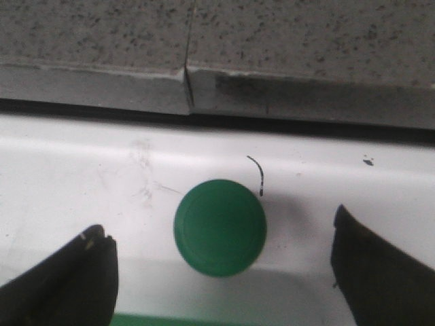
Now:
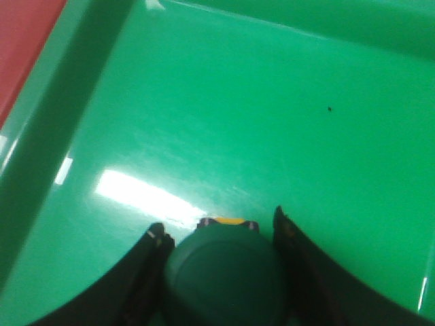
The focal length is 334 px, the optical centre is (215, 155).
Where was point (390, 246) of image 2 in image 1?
out of view
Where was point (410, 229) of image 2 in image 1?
out of view
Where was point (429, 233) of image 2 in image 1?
out of view
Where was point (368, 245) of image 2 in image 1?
out of view
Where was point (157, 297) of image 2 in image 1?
on the gripper
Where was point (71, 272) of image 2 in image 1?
out of view
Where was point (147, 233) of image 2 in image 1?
on the gripper
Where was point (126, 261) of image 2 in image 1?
on the gripper
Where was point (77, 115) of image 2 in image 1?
out of view
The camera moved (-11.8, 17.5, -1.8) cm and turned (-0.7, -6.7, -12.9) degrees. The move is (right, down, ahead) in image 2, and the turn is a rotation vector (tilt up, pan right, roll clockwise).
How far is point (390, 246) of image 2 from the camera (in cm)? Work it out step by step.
Match in image 1: out of view, so can't triangulate
Depth ≈ 17.9 cm
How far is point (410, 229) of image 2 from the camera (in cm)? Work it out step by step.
Match in image 1: out of view, so can't triangulate
Depth ≈ 18.1 cm
